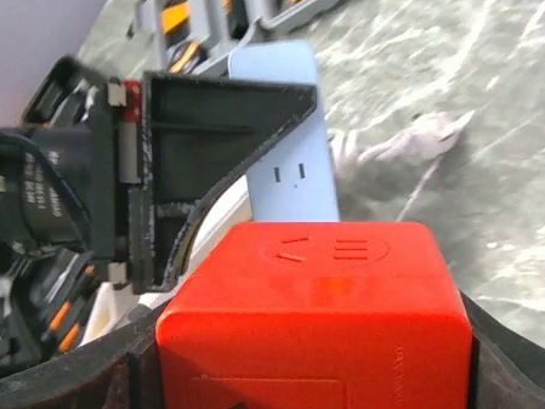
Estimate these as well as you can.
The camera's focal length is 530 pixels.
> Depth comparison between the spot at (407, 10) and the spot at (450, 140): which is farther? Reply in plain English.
Looking at the spot at (407, 10) and the spot at (450, 140), the one further back is the spot at (407, 10).
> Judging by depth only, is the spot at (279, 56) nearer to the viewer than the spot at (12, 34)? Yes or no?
Yes
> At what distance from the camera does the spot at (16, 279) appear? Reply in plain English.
From where the picture was taken, the spot at (16, 279) is about 62.8 cm away.
